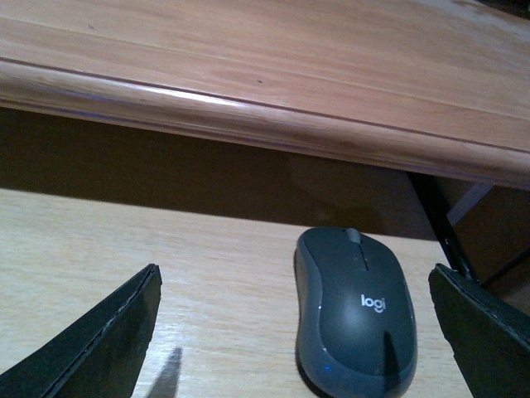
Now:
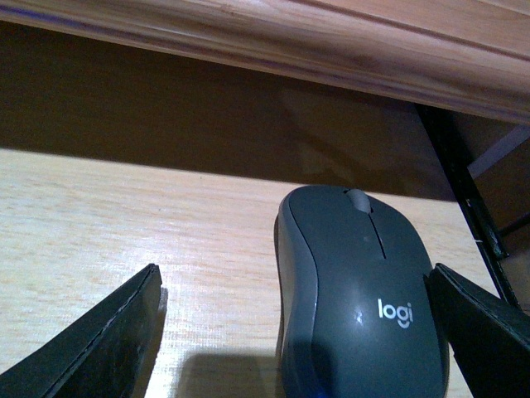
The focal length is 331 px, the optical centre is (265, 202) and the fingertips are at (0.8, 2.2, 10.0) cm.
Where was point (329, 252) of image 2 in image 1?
[330, 267]
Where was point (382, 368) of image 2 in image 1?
[364, 335]
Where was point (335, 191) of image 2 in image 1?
[337, 230]
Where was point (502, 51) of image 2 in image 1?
[438, 135]
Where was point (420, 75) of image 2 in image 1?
[386, 151]
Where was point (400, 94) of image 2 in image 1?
[377, 162]
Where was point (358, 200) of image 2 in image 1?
[351, 235]
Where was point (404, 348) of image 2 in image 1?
[379, 325]
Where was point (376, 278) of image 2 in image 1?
[361, 282]
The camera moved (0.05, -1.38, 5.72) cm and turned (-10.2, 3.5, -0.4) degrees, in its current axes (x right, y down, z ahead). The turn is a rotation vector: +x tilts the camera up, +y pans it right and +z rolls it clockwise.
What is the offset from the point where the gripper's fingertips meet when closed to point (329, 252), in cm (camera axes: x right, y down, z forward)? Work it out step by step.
In image 1: (330, 267)
Lens distortion: small
With the camera's turn undone = (330, 267) rotated by (10.2, -3.5, 0.4) degrees = (308, 207)
Parallax in y = 207 - 252 = -45 px
Pixels from centre = 207 - 202 = 5 px
Depth = (focal length × move down - pixels from centre × move ahead) / parallax = (331 × (-1.38) - 5 × 5.72) / (-45) = (-456.78 - 28.6) / (-45) = -485.38 / (-45) = 10.8 cm
Right of the camera = (x - centre x) × depth / focal length = (329 - 265) × 10.8 / 331 = 2.1 cm
Down from the camera = (y - centre y) × depth / focal length = (252 - 202) × 10.8 / 331 = 1.6 cm
From the fingertips = (right, down, depth) - fingertips = (2.1, 1.6, 10.8) - (0.8, 2.2, 10.0) = (1.3, -0.6, 0.8) cm
Between the fingers? maybe
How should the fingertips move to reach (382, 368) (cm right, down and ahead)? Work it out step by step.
In image 1: (364, 335)
Lens distortion: small
With the camera's turn undone = (364, 335) rotated by (10.2, -3.5, 0.4) degrees = (337, 270)
Parallax in y = 270 - 368 = -98 px
Pixels from centre = 270 - 202 = 68 px
Depth = (focal length × move down - pixels from centre × move ahead) / parallax = (331 × (-1.38) - 68 × 5.72) / (-98) = (-456.78 - 388.96) / (-98) = -845.74 / (-98) = 8.6 cm
Right of the camera = (x - centre x) × depth / focal length = (382 - 265) × 8.6 / 331 = 3.0 cm
Down from the camera = (y - centre y) × depth / focal length = (368 - 202) × 8.6 / 331 = 4.3 cm
From the fingertips = (right, down, depth) - fingertips = (3.0, 4.3, 8.6) - (0.8, 2.2, 10.0) = (2.2, 2.1, -1.4) cm
Between the fingers? maybe
